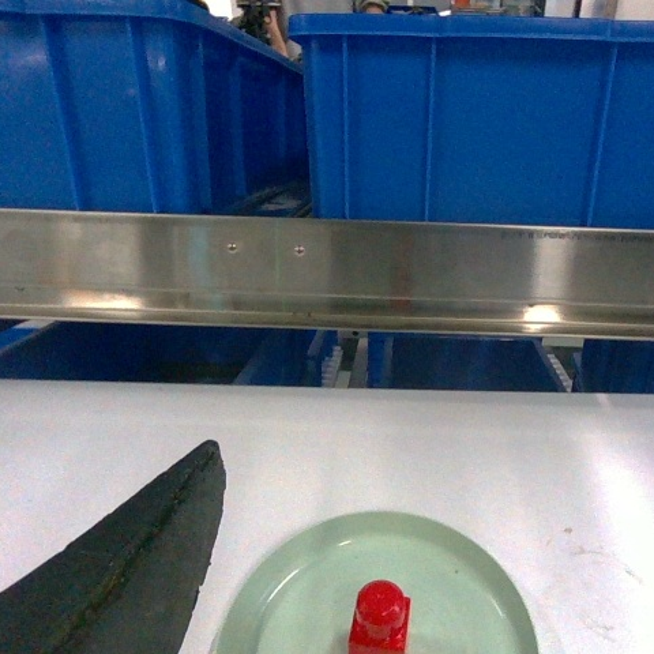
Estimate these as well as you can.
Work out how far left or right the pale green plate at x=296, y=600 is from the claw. Left 7.6 centimeters.
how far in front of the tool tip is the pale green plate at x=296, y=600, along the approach 13.9 centimeters.
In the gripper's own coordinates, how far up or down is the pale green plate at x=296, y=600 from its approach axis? Down 24.9 centimeters.
